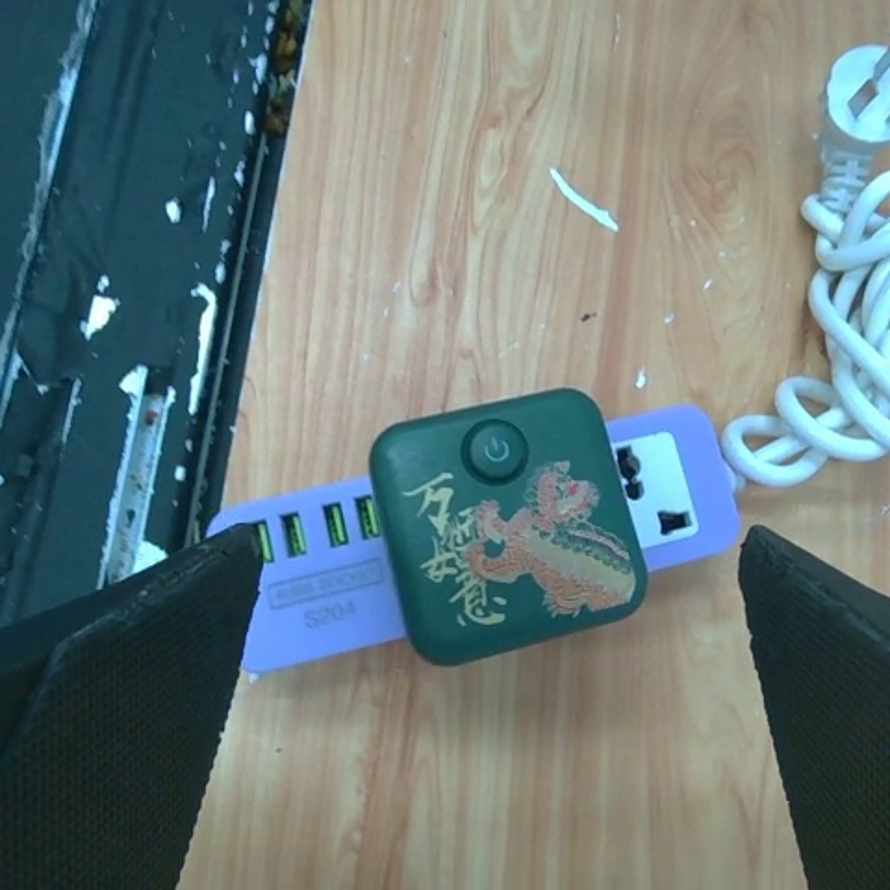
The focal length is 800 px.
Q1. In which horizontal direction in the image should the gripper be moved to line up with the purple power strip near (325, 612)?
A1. left

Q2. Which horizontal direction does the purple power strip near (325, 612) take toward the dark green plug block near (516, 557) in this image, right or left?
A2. right

